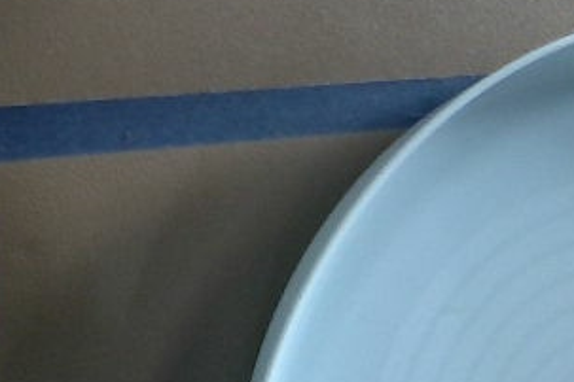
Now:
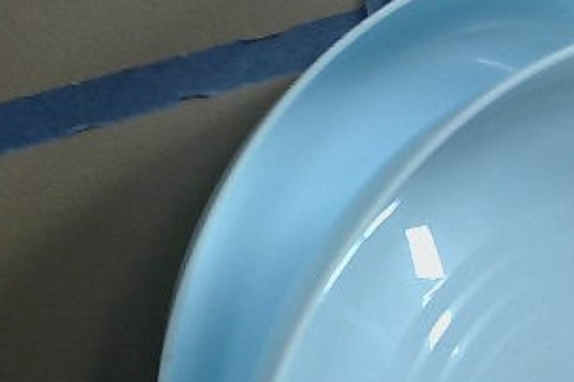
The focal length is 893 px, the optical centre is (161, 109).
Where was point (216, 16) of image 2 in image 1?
out of view
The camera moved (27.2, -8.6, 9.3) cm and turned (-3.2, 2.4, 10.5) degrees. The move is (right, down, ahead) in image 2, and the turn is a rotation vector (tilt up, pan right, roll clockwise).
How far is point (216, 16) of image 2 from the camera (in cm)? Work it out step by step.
Same point in image 1: out of view, so can't triangulate
Estimated depth ~ 18.1 cm
